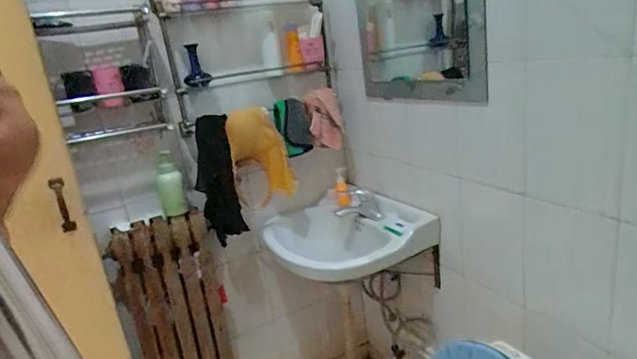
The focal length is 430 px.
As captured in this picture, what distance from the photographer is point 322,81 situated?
4.898 feet

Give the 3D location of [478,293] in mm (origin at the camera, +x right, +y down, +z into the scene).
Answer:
(460, 329, 1244)

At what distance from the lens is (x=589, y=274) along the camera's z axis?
3.213ft

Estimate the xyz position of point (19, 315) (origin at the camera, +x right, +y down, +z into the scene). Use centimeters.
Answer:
(-10.3, 4.7, 15.0)

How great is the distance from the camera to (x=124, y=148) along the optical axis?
49.21 inches

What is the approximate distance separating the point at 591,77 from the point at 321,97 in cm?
82.4

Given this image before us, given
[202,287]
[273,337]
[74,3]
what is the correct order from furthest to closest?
[273,337] > [202,287] > [74,3]

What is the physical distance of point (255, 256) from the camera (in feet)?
5.07

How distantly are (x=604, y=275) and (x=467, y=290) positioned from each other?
1.269 feet

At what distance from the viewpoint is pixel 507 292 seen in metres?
1.17

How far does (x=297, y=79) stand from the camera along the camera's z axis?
4.772ft

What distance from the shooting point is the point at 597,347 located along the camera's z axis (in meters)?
1.02

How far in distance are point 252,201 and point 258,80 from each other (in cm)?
40.0

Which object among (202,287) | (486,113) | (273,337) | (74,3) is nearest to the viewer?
(486,113)

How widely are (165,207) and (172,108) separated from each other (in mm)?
302

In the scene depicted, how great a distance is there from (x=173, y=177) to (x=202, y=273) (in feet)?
1.06

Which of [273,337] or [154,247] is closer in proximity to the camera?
[154,247]

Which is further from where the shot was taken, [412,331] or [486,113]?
[412,331]

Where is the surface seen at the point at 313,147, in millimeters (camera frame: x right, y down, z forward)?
(-16, -114, 1544)

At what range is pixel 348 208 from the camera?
1507 millimetres

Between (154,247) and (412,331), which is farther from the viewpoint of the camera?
(412,331)

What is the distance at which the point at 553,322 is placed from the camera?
1.10 metres

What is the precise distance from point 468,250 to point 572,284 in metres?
0.27
